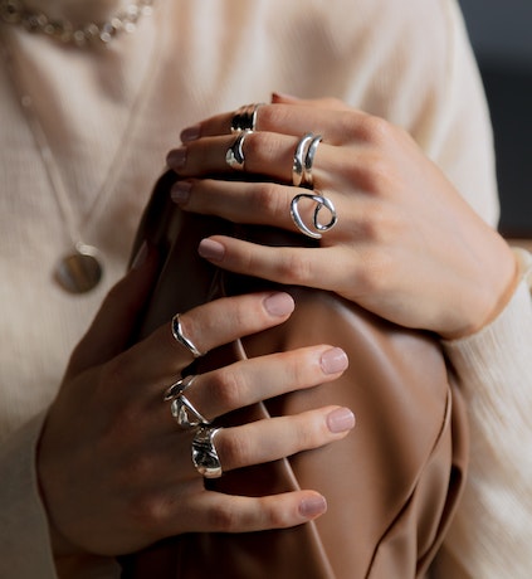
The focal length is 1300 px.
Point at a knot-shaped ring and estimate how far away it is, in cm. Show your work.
Pixel: (316, 214)
Endpoints: (293, 198), (331, 228)
Size in pixels = √((331 - 293)² + (228 - 198)²) = 48 px
Physical size ≈ 1.9 cm
Depth = focal length × physical size / size in pixels = 1300 × 1.9 / 48 = 51.5 cm
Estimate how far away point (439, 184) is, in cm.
56.5
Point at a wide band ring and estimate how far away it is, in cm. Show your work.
Pixel: (304, 160)
Endpoints: (297, 186), (311, 132)
Size in pixels = √((311 - 297)² + (186 - 132)²) = 56 px
Physical size ≈ 2.2 cm
Depth = focal length × physical size / size in pixels = 1300 × 2.2 / 56 = 51.1 cm
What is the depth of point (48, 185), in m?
0.65
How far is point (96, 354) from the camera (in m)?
0.58
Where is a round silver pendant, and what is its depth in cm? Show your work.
Pixel: (79, 269)
Endpoints: (63, 288), (97, 249)
Size in pixels = √((97 - 63)² + (288 - 249)²) = 52 px
Physical size ≈ 2.6 cm
Depth = focal length × physical size / size in pixels = 1300 × 2.6 / 52 = 65.0 cm
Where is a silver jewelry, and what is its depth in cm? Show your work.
Pixel: (184, 404)
Endpoints: (176, 382), (193, 427)
Size in pixels = √((193 - 176)² + (427 - 382)²) = 48 px
Physical size ≈ 1.9 cm
Depth = focal length × physical size / size in pixels = 1300 × 1.9 / 48 = 51.5 cm
